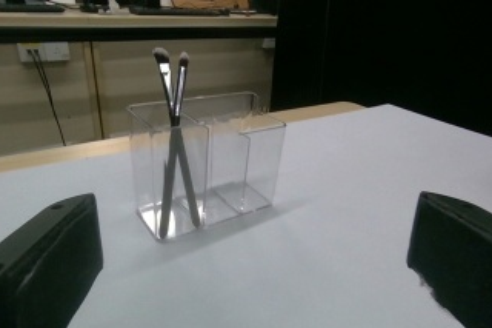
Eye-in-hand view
1. the holder, width
In centimeters, please. A rough figure will do.
about 13 centimetres
2. What's the depth to the holder in centimeters? A rough figure will do.
about 26 centimetres
